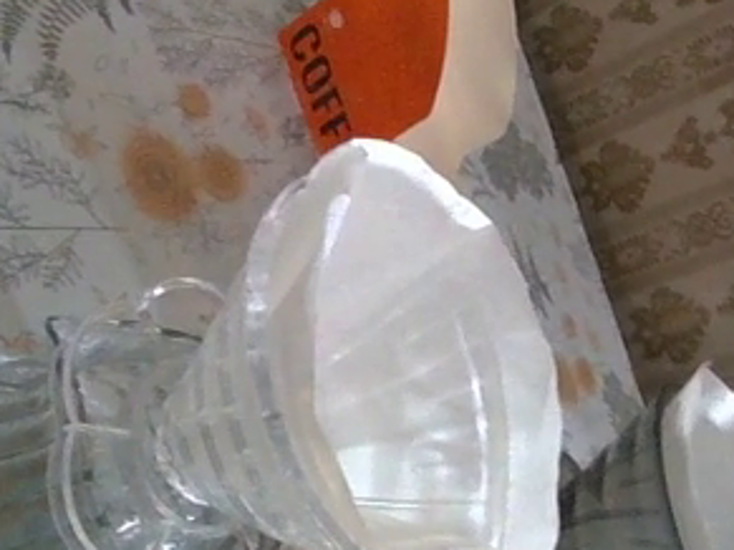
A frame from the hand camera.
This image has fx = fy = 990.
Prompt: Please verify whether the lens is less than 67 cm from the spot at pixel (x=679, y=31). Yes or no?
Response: No

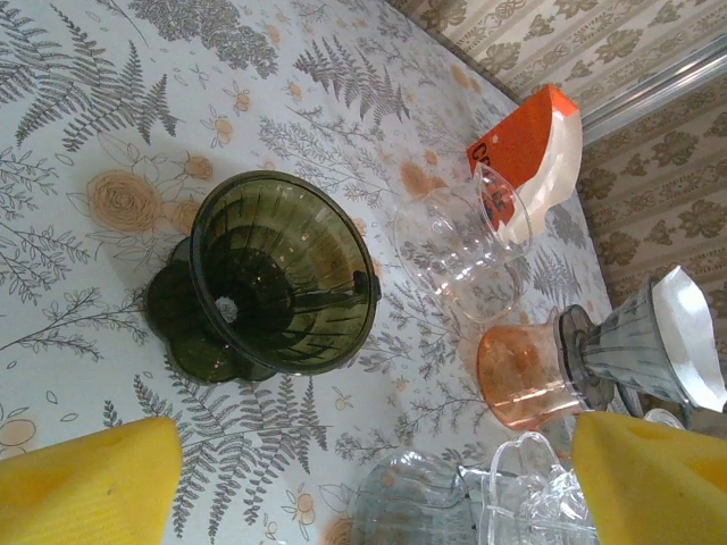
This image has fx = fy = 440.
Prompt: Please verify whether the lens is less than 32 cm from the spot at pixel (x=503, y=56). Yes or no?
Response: No

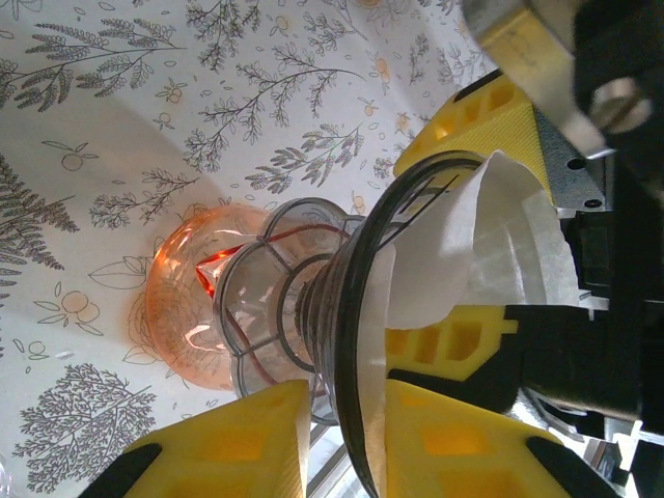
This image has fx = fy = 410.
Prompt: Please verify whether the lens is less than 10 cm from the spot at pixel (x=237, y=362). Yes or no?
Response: No

